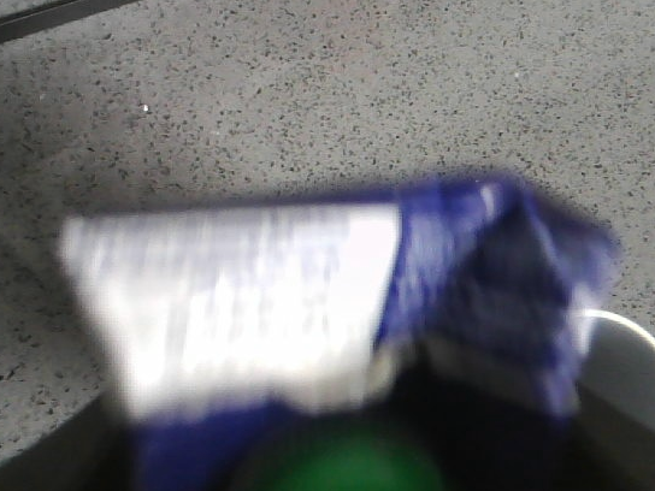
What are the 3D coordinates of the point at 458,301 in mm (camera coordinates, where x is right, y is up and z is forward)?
(20, -8, 89)

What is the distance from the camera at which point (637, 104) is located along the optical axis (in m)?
0.373

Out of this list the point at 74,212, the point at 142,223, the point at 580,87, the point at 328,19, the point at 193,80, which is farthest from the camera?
the point at 580,87

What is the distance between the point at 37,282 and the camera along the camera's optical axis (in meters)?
0.267

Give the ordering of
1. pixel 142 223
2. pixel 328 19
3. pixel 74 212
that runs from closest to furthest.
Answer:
1. pixel 142 223
2. pixel 74 212
3. pixel 328 19

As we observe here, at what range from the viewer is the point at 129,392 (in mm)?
81

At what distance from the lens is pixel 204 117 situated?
30.2cm

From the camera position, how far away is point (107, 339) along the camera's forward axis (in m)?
0.078

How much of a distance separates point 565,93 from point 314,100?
6.33 inches

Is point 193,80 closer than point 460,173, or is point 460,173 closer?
point 193,80

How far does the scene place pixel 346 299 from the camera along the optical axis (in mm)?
83

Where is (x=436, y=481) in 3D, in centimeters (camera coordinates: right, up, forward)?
(1.6, -3.4, 8.6)

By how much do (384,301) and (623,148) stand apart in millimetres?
337

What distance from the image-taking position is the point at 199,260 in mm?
77

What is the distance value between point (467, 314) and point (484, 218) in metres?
0.015

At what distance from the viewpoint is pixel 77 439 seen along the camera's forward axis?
0.261 feet

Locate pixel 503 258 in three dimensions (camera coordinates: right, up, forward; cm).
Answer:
(2.6, -0.2, 8.5)

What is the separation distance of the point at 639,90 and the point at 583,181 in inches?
3.18

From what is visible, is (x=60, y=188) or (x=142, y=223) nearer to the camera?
(x=142, y=223)

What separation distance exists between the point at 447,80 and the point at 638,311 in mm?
177

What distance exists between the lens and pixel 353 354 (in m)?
0.086

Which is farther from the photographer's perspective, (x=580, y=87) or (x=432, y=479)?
(x=580, y=87)
